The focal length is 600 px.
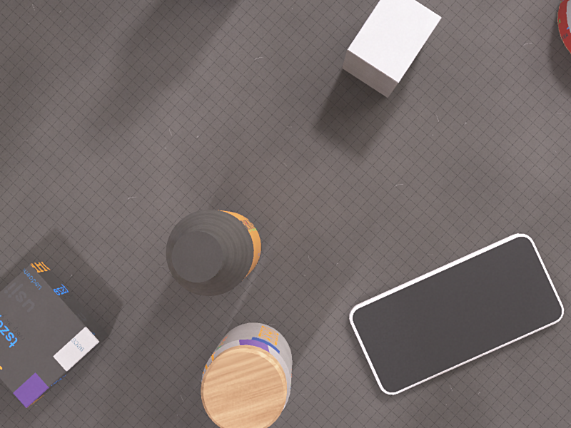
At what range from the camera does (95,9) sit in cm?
49.9

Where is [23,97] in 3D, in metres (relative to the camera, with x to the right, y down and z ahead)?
(-0.219, -0.098, 0.500)

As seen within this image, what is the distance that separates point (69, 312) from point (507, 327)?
0.349m

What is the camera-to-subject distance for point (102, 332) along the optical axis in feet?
1.601

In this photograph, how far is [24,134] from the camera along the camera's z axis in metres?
0.499

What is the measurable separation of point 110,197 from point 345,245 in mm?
199

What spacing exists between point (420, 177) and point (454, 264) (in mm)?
75

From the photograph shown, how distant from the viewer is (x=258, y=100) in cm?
49.5

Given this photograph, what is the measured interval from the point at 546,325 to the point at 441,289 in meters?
0.089

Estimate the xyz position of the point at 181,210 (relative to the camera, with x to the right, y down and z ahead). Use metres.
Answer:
(-0.086, -0.003, 0.495)

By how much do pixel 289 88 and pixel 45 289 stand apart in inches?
9.99

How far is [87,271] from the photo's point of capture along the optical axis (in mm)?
497

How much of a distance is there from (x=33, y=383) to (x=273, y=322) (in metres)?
0.194

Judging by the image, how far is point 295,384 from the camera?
49.1 centimetres

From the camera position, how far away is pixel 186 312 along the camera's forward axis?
49.4cm

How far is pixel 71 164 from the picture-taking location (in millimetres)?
498

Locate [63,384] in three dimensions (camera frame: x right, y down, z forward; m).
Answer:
(-0.184, 0.142, 0.496)

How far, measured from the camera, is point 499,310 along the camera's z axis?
48.0 cm
